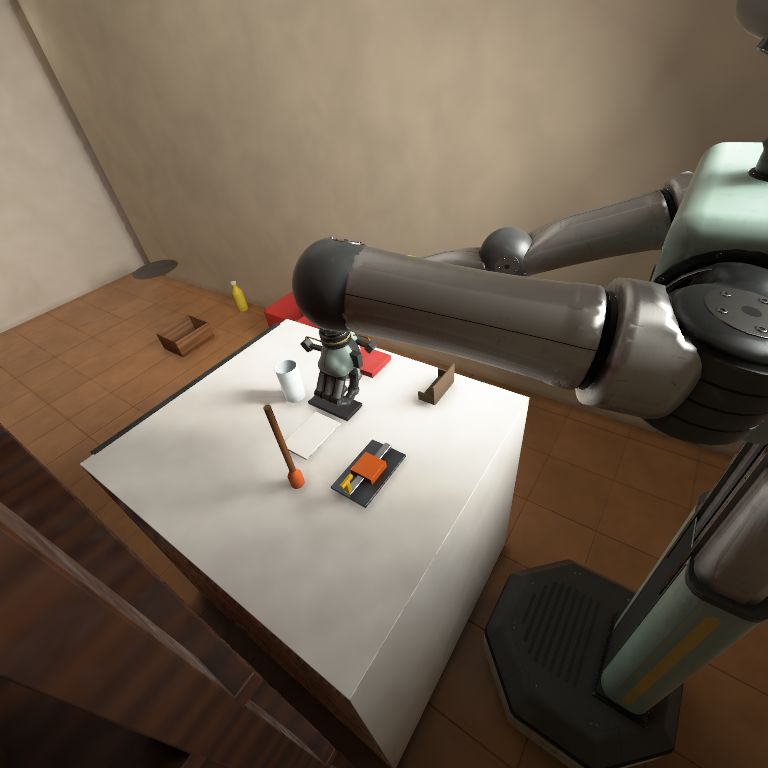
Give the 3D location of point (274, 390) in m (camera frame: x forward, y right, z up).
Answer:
(1.338, -0.356, -0.021)

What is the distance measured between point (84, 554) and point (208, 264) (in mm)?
3663

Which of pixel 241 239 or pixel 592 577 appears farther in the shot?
pixel 241 239

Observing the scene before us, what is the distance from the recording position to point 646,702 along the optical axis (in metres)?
1.007

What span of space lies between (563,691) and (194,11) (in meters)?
3.373

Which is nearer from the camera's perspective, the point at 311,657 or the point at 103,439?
the point at 311,657

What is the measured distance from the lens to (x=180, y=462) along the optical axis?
3.755 feet

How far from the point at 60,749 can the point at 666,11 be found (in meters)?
2.000

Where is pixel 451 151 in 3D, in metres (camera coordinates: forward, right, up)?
(1.849, 0.303, 1.045)

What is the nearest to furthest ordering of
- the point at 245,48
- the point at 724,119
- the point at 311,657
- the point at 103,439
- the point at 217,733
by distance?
1. the point at 217,733
2. the point at 311,657
3. the point at 724,119
4. the point at 245,48
5. the point at 103,439

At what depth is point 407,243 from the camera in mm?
2283

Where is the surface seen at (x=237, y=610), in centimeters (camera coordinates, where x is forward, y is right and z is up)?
(99.5, -35.5, -54.8)

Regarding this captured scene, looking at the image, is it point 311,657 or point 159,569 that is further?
point 159,569

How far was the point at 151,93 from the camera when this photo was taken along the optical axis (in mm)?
2751

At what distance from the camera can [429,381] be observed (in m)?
1.289

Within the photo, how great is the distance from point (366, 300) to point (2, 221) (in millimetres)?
4659

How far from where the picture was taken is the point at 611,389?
0.329m

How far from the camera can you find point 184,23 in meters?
2.265

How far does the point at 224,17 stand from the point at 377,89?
3.203 feet

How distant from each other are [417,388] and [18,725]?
3.472ft

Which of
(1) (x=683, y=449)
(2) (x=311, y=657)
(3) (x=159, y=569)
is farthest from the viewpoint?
(1) (x=683, y=449)

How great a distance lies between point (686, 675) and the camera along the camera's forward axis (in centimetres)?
85.1

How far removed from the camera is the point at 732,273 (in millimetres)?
350
